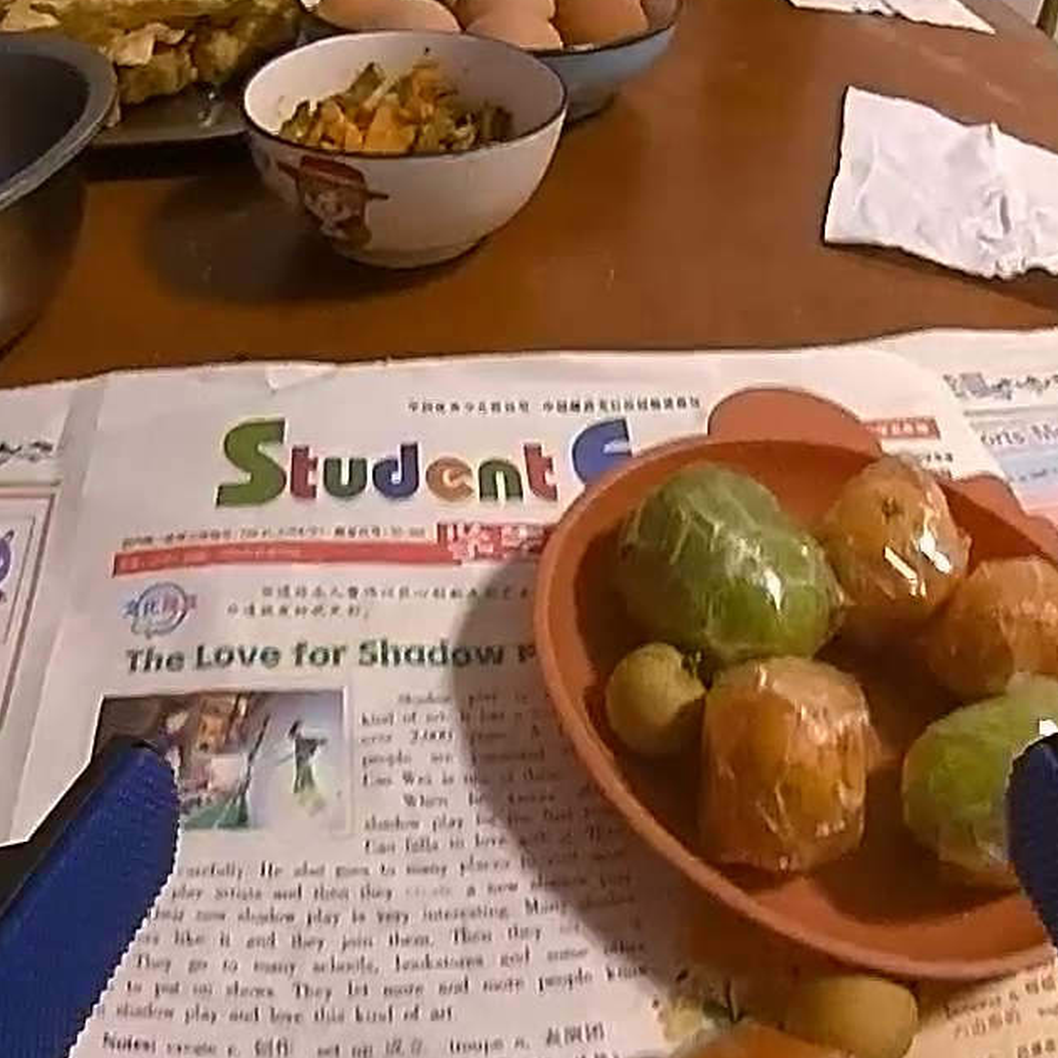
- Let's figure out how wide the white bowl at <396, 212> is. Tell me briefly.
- Maybe 9.9 centimeters.
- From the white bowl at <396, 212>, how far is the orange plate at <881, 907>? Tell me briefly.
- Just about 24.4 centimeters.
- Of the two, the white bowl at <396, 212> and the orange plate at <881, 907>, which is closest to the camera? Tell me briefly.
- Should be the orange plate.
